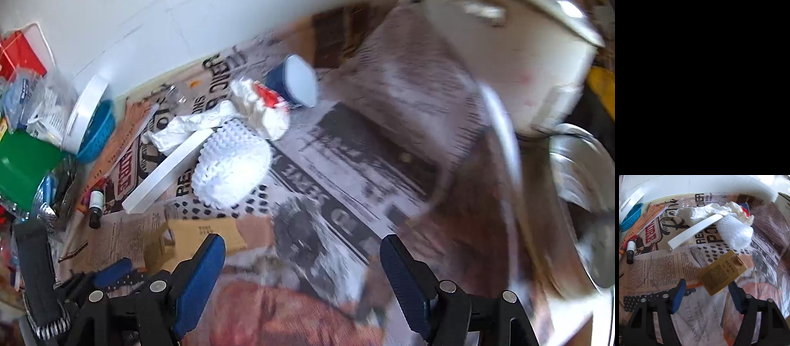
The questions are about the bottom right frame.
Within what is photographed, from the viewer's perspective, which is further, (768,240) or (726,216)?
(768,240)

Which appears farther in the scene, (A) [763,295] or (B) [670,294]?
(A) [763,295]

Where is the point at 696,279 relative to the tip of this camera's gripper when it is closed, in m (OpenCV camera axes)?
(-0.019, 0.001, 0.013)

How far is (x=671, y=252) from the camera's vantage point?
16.5 cm

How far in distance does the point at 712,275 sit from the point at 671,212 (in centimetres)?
26.5

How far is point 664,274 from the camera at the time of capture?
0.14 meters

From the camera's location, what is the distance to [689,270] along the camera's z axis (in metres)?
0.15

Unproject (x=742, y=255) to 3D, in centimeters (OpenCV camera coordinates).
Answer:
(9.0, -1.2, 17.6)

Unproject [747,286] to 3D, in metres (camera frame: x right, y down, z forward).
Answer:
(0.088, 0.054, 0.143)

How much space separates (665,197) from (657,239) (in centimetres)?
23.6

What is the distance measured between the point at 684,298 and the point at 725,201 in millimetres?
399

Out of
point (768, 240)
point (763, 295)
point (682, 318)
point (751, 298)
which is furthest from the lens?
point (768, 240)

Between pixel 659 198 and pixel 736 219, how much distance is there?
339 mm

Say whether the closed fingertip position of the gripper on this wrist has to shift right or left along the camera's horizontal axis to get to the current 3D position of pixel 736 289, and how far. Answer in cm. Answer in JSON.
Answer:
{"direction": "right", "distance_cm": 3.4}

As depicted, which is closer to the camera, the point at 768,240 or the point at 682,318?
the point at 682,318

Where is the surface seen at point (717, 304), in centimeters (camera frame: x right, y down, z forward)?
(2.2, 7.8, 12.5)

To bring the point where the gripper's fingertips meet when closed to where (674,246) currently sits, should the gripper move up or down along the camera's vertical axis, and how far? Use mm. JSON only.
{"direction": "up", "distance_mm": 57}

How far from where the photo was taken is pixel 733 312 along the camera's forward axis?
0.12 meters

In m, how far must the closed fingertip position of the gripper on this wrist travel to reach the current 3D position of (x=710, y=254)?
0.06

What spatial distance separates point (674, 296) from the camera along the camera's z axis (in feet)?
0.24

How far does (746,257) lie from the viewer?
6.88 inches

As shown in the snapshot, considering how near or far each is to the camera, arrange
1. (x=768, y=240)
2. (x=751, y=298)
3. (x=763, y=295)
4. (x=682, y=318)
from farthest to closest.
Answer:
1. (x=768, y=240)
2. (x=763, y=295)
3. (x=682, y=318)
4. (x=751, y=298)

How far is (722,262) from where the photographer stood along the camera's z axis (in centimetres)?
10.7

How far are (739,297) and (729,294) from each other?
0.07 metres

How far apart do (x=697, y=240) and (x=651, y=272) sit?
0.414 ft

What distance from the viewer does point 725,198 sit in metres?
0.28

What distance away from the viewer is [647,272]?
139 mm
